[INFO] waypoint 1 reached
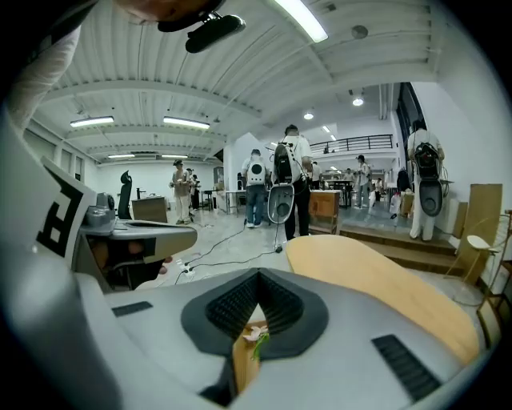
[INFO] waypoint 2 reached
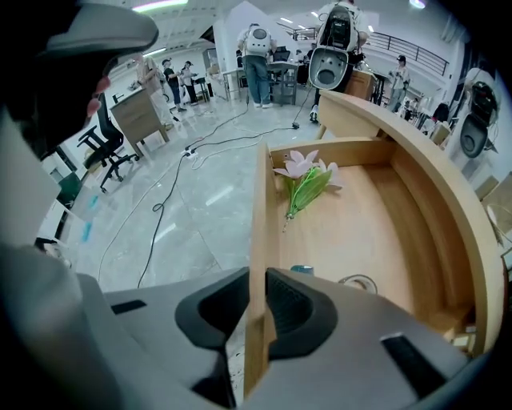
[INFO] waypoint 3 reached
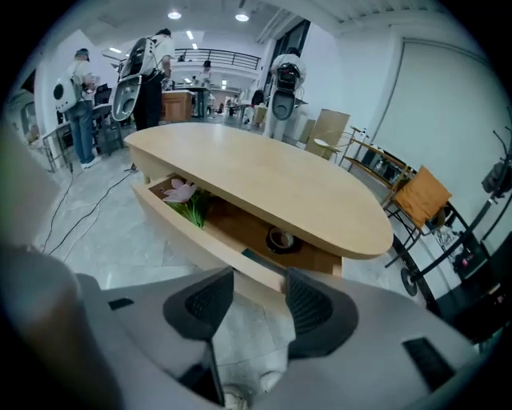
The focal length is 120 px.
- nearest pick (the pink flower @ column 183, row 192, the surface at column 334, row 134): the pink flower @ column 183, row 192
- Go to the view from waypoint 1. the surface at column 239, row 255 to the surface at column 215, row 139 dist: 3.96 metres
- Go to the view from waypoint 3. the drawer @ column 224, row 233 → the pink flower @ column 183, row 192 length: 0.10 metres
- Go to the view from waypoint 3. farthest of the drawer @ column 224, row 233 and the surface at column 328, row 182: the surface at column 328, row 182
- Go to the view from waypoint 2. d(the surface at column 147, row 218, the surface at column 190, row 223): 0.35 metres
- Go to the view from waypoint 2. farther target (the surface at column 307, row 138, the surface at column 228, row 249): the surface at column 307, row 138
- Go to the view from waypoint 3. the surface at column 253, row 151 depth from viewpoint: 0.30 metres
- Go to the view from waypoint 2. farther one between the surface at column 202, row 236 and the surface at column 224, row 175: the surface at column 224, row 175
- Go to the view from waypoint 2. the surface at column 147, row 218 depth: 0.60 metres
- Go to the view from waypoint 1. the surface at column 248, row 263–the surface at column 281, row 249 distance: 0.49 metres
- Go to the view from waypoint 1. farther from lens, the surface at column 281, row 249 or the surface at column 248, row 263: the surface at column 281, row 249
